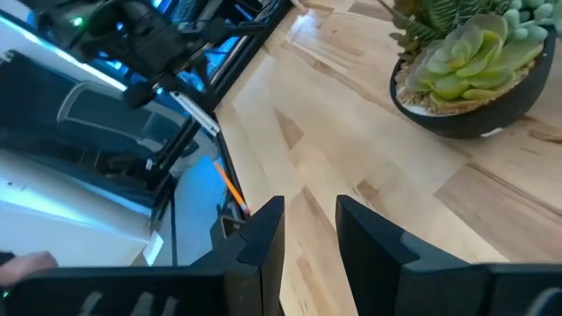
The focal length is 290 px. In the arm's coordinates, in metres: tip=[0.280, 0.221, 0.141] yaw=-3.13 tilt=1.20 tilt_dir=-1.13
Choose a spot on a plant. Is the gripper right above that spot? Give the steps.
Plant: pixel (465, 67)
Going straight down, the gripper lands at: (464, 279)
Gap right in the image ~ 0.064 m
Gap up in the image ~ 0.099 m
Image right, in the arm's axes = (cos(yaw), sin(yaw)) = (cos(-3.13), sin(-3.13)) = (-1.000, -0.012)
Image up, in the arm's axes = (-sin(yaw), cos(yaw)) = (0.012, -1.000)
Move = gap right * image right + gap up * image up = 0.064 * (-1.000, -0.012) + 0.099 * (0.012, -1.000) = (-0.063, -0.100) m
New position = tip + move = (0.280, 0.221) + (-0.063, -0.100) = (0.217, 0.121) m
Distance to move = sqrt((-0.063)**2 + (-0.100)**2) = 0.118 m
Lined up (within 0.02 m)? 0.118 >= 0.02, so no
